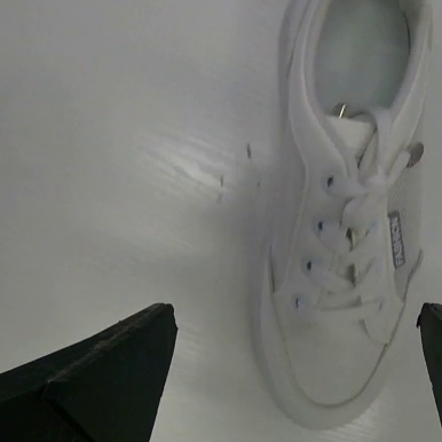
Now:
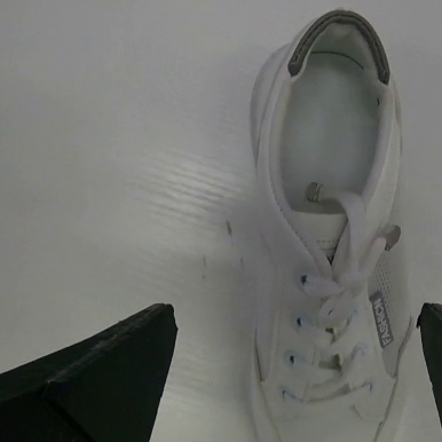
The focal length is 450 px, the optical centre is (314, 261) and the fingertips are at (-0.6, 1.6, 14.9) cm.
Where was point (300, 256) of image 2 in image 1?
[329, 156]
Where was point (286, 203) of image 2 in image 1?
[319, 107]
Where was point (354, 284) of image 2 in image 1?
[378, 189]
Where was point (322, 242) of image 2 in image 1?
[350, 147]
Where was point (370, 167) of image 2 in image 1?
[399, 84]
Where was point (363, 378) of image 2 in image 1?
[375, 294]
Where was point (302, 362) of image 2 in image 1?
[320, 267]
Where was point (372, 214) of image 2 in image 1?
[399, 127]
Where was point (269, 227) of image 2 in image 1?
[300, 129]
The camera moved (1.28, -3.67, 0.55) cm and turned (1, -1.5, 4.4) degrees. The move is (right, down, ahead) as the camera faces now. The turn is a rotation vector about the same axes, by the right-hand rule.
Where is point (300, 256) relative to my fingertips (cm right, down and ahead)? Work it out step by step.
Same point in image 1: (329, 156)
Lens distortion: small
With the camera's turn undone = (329, 156) rotated by (-1, 1.5, -4.4) degrees = (333, 163)
Disparity in y = 163 − 256 = -93 px
Pixels from centre = 163 − 261 = -98 px
Depth = (focal length × move down − pixels from centre × move ahead) ÷ disparity = (450 × (-3.67) − (-98) × 0.55) ÷ (-93) = (-1651.5 − (-53.9)) ÷ (-93) = -1597.6 ÷ (-93) = 17.2 cm
Right of the camera = (x − centre x) × depth ÷ focal length = (300 − 314) × 17.2 ÷ 450 = -0.5 cm
Down from the camera = (y − centre y) × depth ÷ focal length = (256 − 261) × 17.2 ÷ 450 = -0.2 cm
Offset = (right, down, depth) − fingertips = (-0.5, -0.2, 17.2) − (-0.6, 1.6, 14.9) = (0.1, -1.8, 2.3) cm
Between the fingers? no
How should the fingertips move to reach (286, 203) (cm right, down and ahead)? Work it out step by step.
Same point in image 1: (319, 107)
Lens distortion: small
With the camera's turn undone = (319, 107) rotated by (-1, 1.5, -4.4) degrees = (319, 115)
Disparity in y = 115 − 203 = -88 px
Pixels from centre = 115 − 261 = -146 px
Depth = (focal length × move down − pixels from centre × move ahead) ÷ disparity = (450 × (-3.67) − (-146) × 0.55) ÷ (-88) = (-1651.5 − (-80.3)) ÷ (-88) = -1571.2 ÷ (-88) = 17.9 cm
Right of the camera = (x − centre x) × depth ÷ focal length = (286 − 314) × 17.9 ÷ 450 = -1.1 cm
Down from the camera = (y − centre y) × depth ÷ focal length = (203 − 261) × 17.9 ÷ 450 = -2.3 cm
Offset = (right, down, depth) − fingertips = (-1.1, -2.3, 17.9) − (-0.6, 1.6, 14.9) = (-0.5, -3.9, 3.0) cm
Between the fingers? no
